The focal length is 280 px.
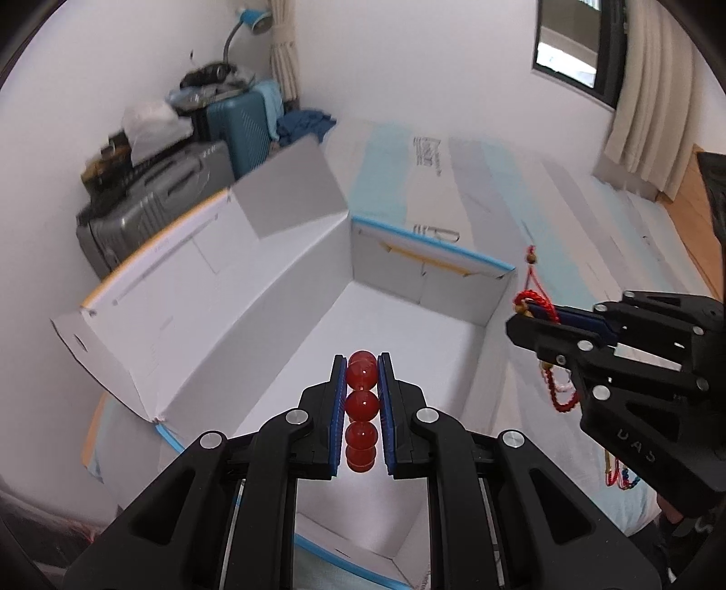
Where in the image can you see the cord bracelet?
(537, 301)

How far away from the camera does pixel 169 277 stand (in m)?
0.36

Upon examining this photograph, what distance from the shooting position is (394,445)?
0.226 ft

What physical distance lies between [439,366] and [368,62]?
3.631 feet

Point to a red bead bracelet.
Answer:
(361, 406)

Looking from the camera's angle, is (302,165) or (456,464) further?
(302,165)

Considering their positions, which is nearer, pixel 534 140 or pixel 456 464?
pixel 456 464

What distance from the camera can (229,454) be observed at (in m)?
0.06

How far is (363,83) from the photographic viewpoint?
0.87 m

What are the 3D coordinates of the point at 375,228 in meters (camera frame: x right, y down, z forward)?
(0.019, -0.091, 0.355)

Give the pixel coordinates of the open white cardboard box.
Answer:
[254,290]

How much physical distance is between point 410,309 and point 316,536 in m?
0.32

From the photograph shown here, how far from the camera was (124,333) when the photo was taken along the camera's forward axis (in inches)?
11.76

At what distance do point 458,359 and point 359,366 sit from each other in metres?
0.27

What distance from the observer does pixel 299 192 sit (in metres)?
0.38

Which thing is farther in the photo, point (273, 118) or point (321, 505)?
point (273, 118)

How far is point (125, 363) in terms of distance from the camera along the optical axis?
0.29 m

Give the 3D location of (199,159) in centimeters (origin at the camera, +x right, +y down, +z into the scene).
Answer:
(-41.1, -35.3, 55.7)

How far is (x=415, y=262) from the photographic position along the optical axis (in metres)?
0.36

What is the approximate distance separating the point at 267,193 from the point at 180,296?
0.716 ft
